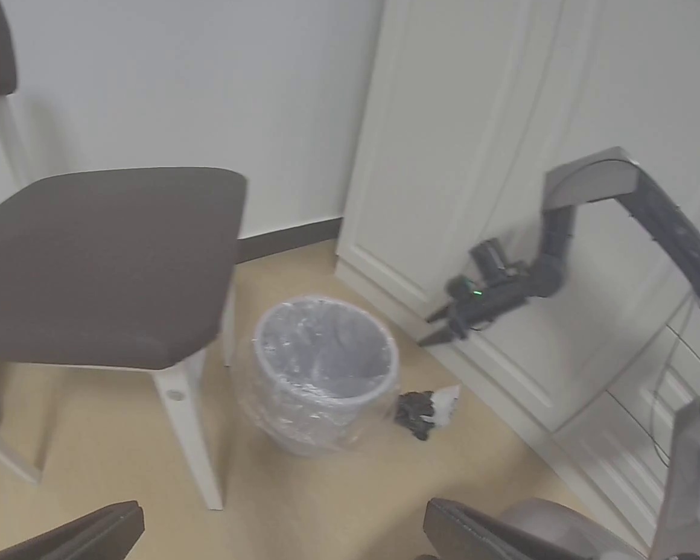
How far back from the lens is point (165, 521)? (Unit: centimeters)
Approx. 35.1cm
Say whether point (393, 367) sits closer to the lens than point (258, 194) does. Yes or no?
Yes
Which is closer to the camera if you compare point (197, 259) and point (532, 458)?
Point (197, 259)
Can you estimate how far point (258, 194) is from point (262, 492)? (Unit: centimeters)
Approx. 83.3cm
Could you estimate how far point (262, 492) is from the camera? (Unit: centimeters)
Approx. 45.2cm
What is the distance between the camera and point (330, 346)? (Unit: centimeters)
Approx. 57.8cm
